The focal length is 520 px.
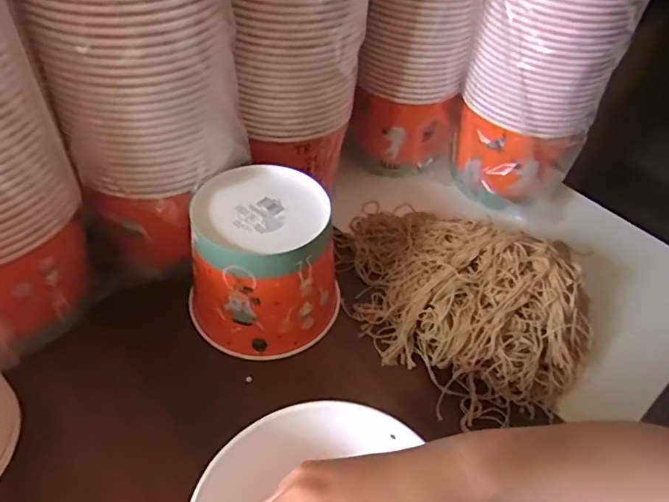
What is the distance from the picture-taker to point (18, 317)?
472 millimetres

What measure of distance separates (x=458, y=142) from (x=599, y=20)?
0.23m

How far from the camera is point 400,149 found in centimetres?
71.6

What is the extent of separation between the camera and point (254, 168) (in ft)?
1.76

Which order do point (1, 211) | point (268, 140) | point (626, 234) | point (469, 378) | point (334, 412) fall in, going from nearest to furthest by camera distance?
point (334, 412), point (1, 211), point (469, 378), point (268, 140), point (626, 234)

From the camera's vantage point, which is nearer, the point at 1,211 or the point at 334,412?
the point at 334,412

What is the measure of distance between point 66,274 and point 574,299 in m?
0.50

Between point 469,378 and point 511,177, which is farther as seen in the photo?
point 511,177

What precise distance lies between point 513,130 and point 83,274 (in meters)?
0.51

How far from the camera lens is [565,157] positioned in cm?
67.3

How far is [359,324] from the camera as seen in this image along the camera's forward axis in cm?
56.6

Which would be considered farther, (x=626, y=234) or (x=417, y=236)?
(x=626, y=234)

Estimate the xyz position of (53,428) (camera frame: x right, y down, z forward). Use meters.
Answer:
(-0.242, 0.154, 0.457)

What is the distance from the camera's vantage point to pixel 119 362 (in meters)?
0.49

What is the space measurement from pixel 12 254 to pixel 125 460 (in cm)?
19.5

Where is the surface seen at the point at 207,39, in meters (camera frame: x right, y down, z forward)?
(-0.102, -0.170, 0.423)

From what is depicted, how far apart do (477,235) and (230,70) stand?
31.5cm

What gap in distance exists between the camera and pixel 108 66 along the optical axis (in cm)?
39.7

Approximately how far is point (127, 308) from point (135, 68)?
0.23 m

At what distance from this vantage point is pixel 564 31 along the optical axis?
54.4 cm

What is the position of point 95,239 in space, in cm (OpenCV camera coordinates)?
(-25.3, -1.2, 56.0)

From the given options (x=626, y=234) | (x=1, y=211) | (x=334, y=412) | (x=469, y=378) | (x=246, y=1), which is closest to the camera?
(x=334, y=412)

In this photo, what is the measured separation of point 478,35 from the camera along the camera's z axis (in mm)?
601
